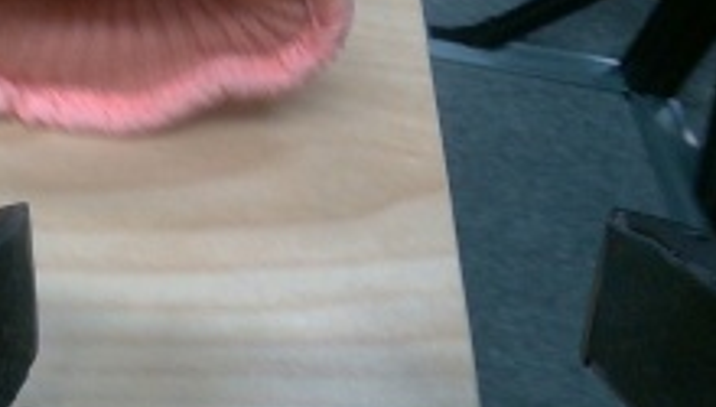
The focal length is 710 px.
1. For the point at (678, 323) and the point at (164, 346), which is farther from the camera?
The point at (164, 346) lies farther out.
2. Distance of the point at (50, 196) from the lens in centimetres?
14.3 cm or so.
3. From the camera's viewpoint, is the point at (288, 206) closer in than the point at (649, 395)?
no
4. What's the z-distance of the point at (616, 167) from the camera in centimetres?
Approximately 115.3 cm.
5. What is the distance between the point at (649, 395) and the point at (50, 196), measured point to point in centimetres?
Around 11.5 cm, point to point.
